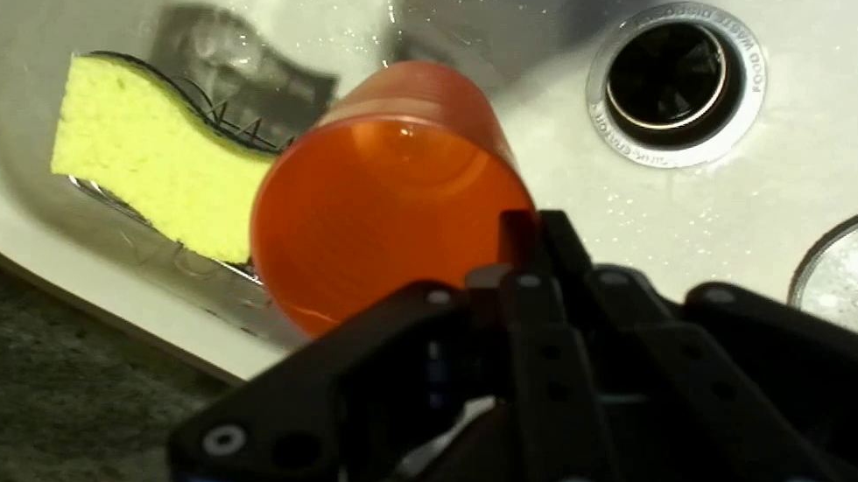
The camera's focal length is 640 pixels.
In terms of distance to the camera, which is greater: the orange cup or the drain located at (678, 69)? The drain.
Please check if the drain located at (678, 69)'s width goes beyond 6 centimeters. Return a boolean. True
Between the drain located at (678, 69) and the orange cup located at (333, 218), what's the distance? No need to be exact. About 32 centimeters.
